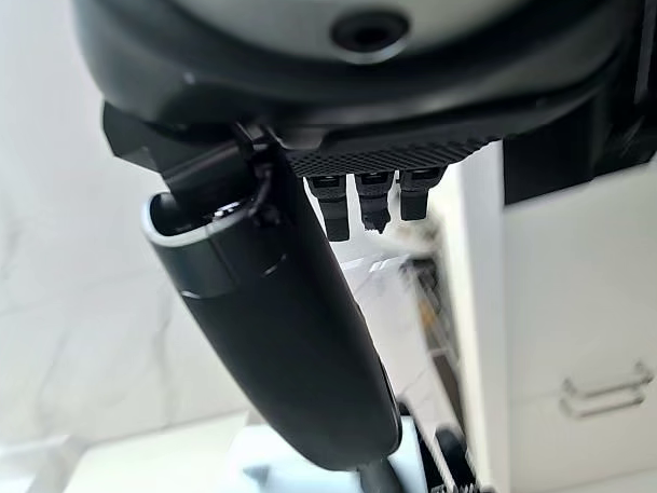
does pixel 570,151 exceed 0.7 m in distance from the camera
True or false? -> False
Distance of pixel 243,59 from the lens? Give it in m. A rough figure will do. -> 0.05
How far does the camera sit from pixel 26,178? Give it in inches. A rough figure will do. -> 30
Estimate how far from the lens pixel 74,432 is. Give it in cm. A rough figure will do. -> 112
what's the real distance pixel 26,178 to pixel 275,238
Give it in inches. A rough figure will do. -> 39
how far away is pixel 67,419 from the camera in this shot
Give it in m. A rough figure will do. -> 1.08
